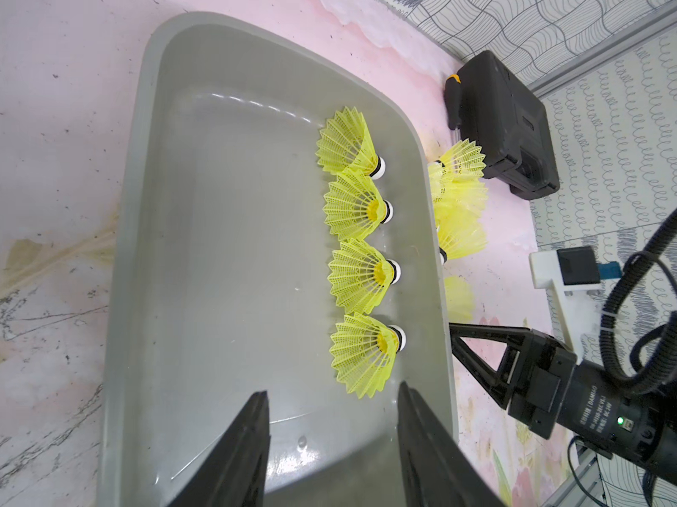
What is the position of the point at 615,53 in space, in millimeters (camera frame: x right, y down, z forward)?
(550, -374, 566)

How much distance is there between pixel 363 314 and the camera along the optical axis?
0.865 feet

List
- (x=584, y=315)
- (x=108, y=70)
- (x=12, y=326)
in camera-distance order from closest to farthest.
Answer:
(x=12, y=326) → (x=108, y=70) → (x=584, y=315)

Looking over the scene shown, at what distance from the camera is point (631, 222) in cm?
54.4

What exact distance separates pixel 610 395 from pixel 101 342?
353 mm

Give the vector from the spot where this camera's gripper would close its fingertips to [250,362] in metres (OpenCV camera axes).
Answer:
(-0.067, 0.031, 0.125)

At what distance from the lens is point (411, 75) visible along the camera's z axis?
0.432 metres

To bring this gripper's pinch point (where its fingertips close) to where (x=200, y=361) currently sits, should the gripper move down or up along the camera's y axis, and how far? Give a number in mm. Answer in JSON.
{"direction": "down", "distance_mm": 23}

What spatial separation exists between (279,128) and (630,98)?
2.303 feet

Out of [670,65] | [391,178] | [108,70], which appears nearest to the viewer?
[108,70]

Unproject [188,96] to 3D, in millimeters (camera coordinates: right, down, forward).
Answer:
(-117, -116, 218)

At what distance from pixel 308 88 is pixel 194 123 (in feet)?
0.340

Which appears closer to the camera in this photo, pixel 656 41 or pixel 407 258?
pixel 407 258

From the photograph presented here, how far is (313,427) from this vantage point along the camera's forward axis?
0.242 meters

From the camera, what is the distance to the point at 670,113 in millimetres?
510

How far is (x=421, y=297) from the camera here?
293mm

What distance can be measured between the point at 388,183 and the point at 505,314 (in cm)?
30.8

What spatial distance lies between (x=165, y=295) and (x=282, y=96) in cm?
18.7

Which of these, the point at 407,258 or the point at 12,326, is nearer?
the point at 12,326

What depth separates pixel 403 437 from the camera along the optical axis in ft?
0.301

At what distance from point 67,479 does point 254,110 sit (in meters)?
0.269

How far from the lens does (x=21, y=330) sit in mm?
156

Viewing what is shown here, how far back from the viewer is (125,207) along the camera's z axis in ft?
0.463

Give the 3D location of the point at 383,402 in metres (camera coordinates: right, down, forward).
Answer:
(0.045, 0.140, 0.290)

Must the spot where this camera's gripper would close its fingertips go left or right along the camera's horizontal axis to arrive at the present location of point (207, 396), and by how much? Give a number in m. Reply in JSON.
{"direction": "left", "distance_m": 0.090}

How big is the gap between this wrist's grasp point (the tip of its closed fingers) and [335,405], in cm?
18.0

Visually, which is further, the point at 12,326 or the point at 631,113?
the point at 631,113
